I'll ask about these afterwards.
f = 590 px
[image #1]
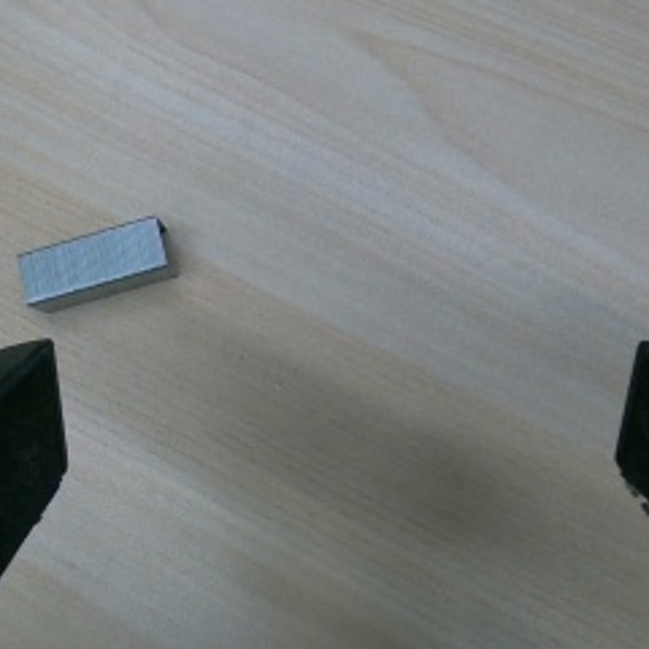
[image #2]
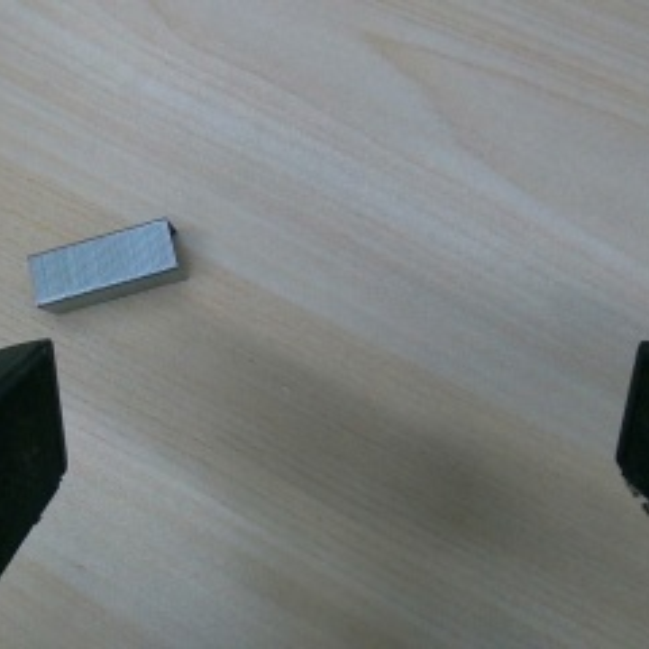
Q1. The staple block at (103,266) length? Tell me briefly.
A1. close to 3.4 cm

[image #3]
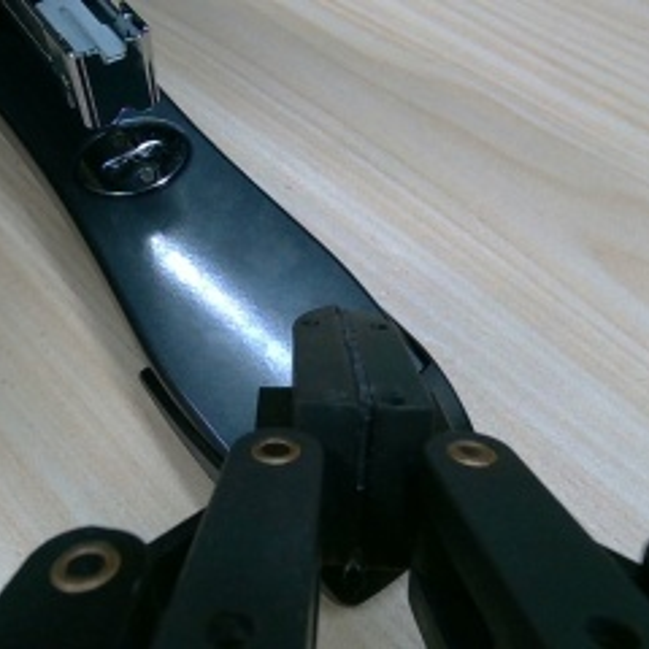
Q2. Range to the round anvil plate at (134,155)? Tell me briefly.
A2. Estimated at 14.1 cm.

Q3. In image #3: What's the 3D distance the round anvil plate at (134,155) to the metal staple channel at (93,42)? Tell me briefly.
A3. Looks like 2.7 cm.

